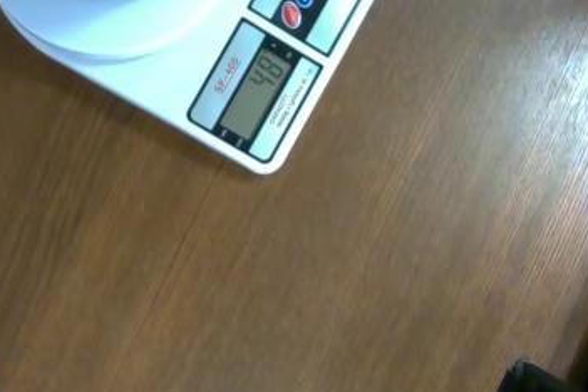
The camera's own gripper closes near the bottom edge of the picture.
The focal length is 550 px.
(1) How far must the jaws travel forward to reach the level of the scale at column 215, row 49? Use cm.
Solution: 25 cm
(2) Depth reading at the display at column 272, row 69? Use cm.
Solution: 32 cm
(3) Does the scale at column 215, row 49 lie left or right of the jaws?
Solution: left
